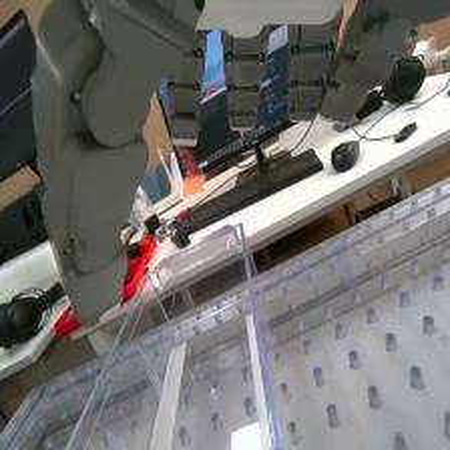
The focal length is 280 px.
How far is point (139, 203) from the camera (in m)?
1.098
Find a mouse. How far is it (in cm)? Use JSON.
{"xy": [346, 155], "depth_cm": 63.0}
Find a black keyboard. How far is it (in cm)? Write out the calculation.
Position in the image: (258, 185)
Edge pixels: (180, 221), (315, 156)
Span in the image = √((315 - 180)² + (221 - 156)²) = 150 px
Real span ≈ 44.0 cm
Depth = focal length × real span / span in the image = 280 × 44.0 / 150 = 82.1 cm
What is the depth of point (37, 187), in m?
0.920
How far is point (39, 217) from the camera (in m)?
0.929
